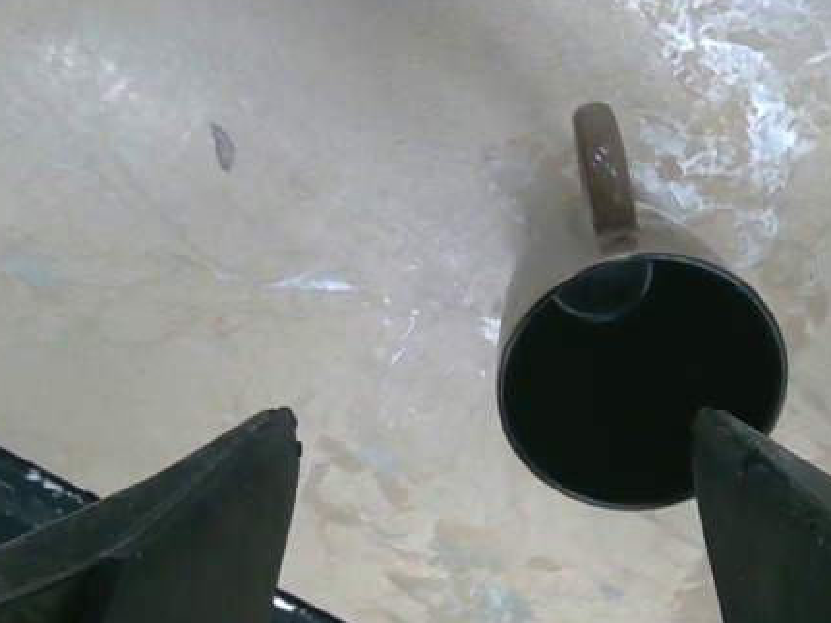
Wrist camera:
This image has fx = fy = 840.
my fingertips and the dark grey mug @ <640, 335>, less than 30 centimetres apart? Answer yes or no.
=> yes
